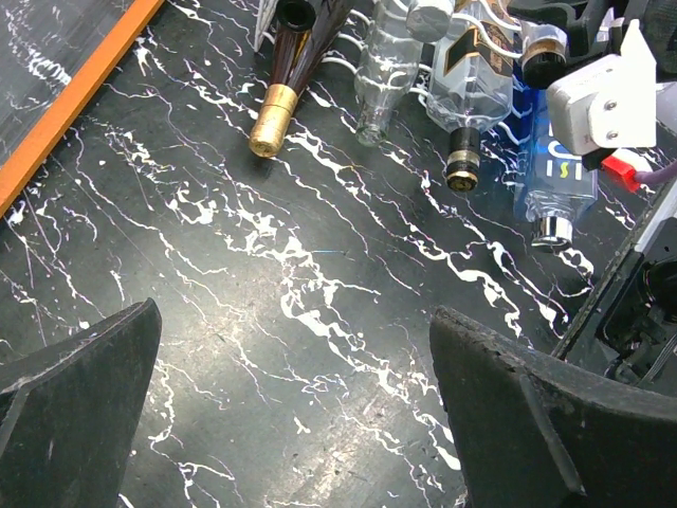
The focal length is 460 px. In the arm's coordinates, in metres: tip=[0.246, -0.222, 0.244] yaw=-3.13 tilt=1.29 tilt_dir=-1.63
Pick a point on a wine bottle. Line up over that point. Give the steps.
Wine bottle: pixel (391, 50)
Where the gripper would land: (228, 394)
Gap right in the image ≈ 0.131 m
Gap up in the image ≈ 0.314 m
Image right, in the arm's axes = (cos(yaw), sin(yaw)) = (cos(-3.13), sin(-3.13)) = (-1.000, -0.012)
Image up, in the arm's axes = (-sin(yaw), cos(yaw)) = (0.012, -1.000)
Move = gap right × image right + gap up × image up = 0.131 × (-1.000, -0.012) + 0.314 × (0.012, -1.000) = (-0.127, -0.316) m
Goal = tip + move = (0.246, -0.222) + (-0.127, -0.316) = (0.119, -0.538) m
Length of the move = √((-0.127)² + (-0.316)²) = 0.341 m
Lined up already (within 0.02 m)? 0.341 ≥ 0.02, so no
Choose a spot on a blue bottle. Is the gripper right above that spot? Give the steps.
Blue bottle: pixel (557, 193)
Where the gripper would land: (228, 394)
Gap right in the image ≈ 0.279 m
Gap up in the image ≈ 0.173 m
Image right, in the arm's axes = (cos(yaw), sin(yaw)) = (cos(-3.13), sin(-3.13)) = (-1.000, -0.012)
Image up, in the arm's axes = (-sin(yaw), cos(yaw)) = (0.012, -1.000)
Move = gap right × image right + gap up × image up = 0.279 × (-1.000, -0.012) + 0.173 × (0.012, -1.000) = (-0.277, -0.176) m
Goal = tip + move = (0.246, -0.222) + (-0.277, -0.176) = (-0.031, -0.398) m
Length of the move = √((-0.277)² + (-0.176)²) = 0.328 m
Lined up (within 0.02 m)? 0.328 ≥ 0.02, so no
